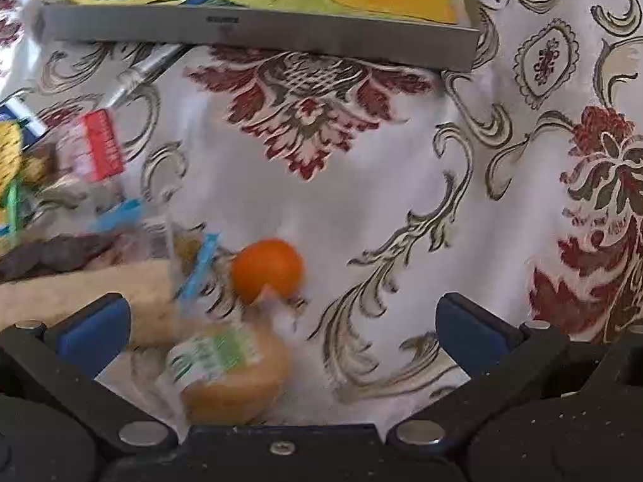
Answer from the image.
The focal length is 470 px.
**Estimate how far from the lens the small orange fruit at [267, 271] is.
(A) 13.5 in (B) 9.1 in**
B

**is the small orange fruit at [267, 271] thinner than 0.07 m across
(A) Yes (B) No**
A

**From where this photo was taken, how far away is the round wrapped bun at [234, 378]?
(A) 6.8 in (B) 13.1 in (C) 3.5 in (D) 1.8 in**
A

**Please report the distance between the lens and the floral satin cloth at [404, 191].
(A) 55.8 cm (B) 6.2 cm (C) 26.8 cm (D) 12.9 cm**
C

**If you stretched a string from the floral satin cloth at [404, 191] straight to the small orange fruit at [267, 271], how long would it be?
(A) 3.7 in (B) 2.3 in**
A

